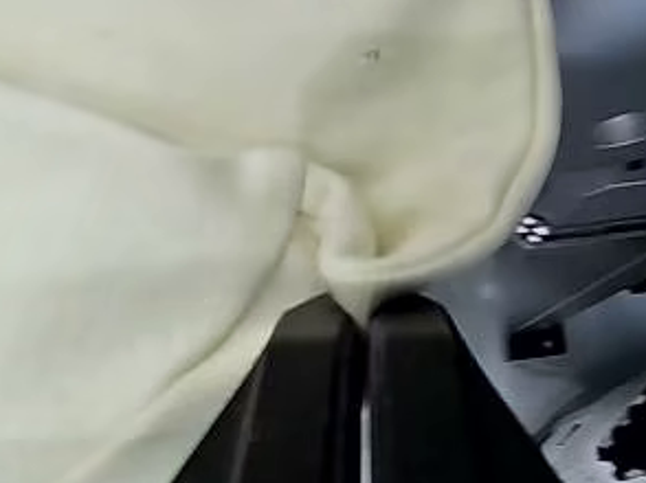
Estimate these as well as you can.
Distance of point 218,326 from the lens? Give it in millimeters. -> It's roughly 105 millimeters from the lens.
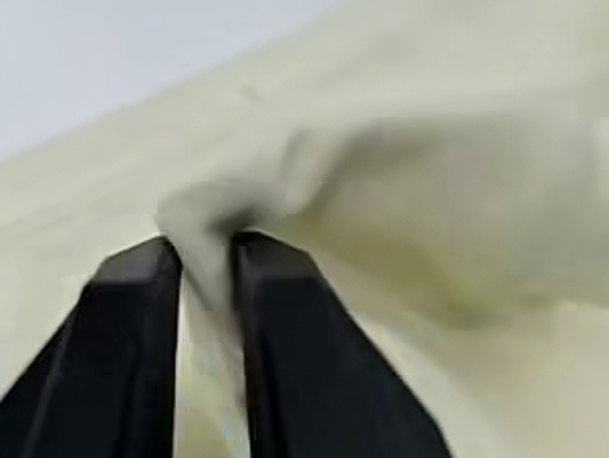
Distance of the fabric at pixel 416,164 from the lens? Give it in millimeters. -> It's roughly 108 millimeters from the lens.
